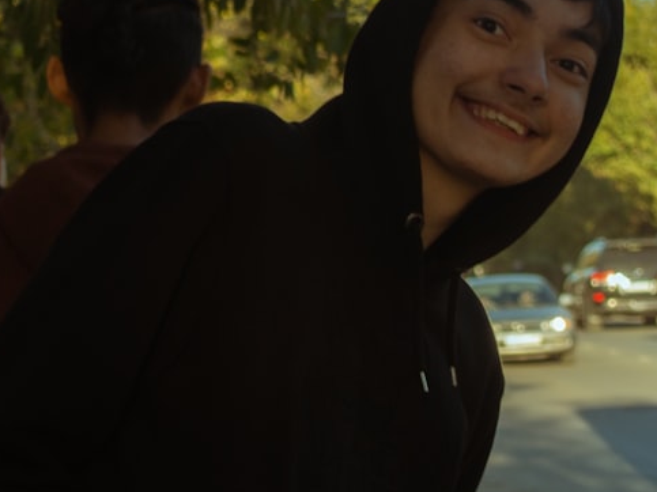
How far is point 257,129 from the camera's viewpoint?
209 cm

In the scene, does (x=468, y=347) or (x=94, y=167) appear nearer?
(x=468, y=347)

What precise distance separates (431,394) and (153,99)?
50.0 inches

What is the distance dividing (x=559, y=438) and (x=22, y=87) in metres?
11.6

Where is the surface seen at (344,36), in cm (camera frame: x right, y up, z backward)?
(6, 76, -759)

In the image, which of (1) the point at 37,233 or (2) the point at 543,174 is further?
(1) the point at 37,233

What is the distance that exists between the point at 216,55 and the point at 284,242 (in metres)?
13.2

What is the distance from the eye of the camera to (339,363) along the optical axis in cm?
205

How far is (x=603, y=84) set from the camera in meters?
2.45

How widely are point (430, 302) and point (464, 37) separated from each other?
29 cm

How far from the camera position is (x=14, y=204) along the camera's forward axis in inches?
123

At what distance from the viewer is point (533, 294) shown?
3639cm

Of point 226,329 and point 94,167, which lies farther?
point 94,167

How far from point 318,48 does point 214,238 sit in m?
7.39

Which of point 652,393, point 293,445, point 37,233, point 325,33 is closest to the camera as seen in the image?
point 293,445

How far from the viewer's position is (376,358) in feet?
6.80

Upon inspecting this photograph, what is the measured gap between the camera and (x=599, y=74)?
2.44 meters

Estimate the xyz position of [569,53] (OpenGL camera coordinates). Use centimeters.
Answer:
(27, 22, -237)

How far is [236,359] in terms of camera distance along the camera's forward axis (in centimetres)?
200

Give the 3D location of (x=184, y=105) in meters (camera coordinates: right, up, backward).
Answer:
(-0.23, 0.22, -3.34)

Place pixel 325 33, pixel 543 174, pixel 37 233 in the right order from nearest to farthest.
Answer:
pixel 543 174 → pixel 37 233 → pixel 325 33

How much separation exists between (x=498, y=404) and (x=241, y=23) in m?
10.2

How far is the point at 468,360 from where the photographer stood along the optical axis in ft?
7.83
